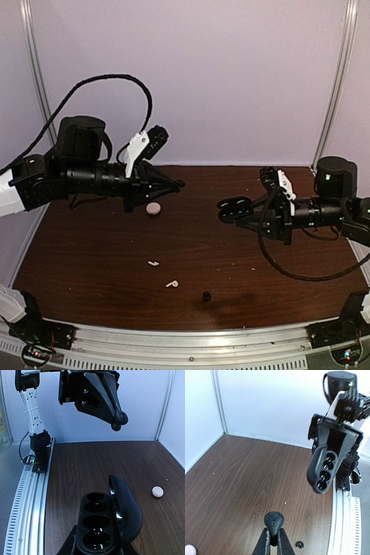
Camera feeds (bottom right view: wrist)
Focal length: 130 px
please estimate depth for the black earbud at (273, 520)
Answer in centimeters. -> about 8.7 centimeters
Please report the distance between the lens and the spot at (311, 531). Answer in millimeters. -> about 389 millimeters
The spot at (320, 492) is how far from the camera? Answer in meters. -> about 0.163 meters
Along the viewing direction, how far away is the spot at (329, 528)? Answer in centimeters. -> about 39.1 centimeters
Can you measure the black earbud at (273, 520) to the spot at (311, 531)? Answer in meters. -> about 0.376 meters
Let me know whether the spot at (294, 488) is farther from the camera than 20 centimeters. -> yes
